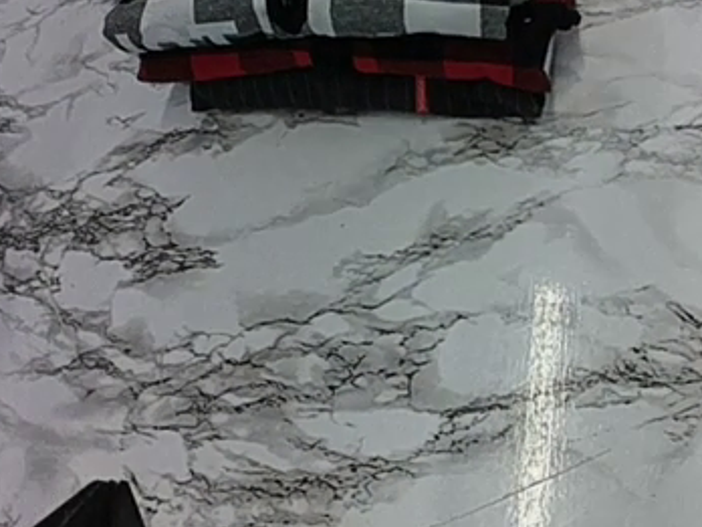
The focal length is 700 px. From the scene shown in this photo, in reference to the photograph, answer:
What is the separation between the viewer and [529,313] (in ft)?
1.140

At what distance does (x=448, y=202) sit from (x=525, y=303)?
2.93 inches

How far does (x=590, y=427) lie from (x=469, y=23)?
206 mm

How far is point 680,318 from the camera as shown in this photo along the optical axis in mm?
322

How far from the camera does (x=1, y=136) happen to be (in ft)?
1.731

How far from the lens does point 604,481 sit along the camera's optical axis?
304mm

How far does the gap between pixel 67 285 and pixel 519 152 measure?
0.303 metres

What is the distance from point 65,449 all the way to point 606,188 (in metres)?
0.351

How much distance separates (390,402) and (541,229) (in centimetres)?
12.2

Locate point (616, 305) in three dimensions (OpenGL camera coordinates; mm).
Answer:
(134, -24, -335)

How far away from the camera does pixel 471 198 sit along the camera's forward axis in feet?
1.258

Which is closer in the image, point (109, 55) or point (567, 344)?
point (567, 344)

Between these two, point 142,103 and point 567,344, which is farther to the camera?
point 142,103

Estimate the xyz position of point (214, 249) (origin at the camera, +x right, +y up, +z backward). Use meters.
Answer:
(-0.083, 0.008, -0.419)

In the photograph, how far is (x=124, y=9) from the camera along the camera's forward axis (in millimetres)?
386

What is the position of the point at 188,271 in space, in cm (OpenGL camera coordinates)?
(-9.9, -0.6, -41.8)

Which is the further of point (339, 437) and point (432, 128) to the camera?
point (432, 128)

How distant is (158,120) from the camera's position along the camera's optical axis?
0.477 metres

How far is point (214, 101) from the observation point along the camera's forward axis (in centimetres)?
45.4

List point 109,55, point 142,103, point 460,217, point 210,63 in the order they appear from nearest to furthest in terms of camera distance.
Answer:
point 460,217 < point 210,63 < point 142,103 < point 109,55

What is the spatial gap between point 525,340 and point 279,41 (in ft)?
0.698

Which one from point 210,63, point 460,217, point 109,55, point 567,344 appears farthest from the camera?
point 109,55

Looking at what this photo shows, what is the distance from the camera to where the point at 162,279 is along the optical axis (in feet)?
1.383
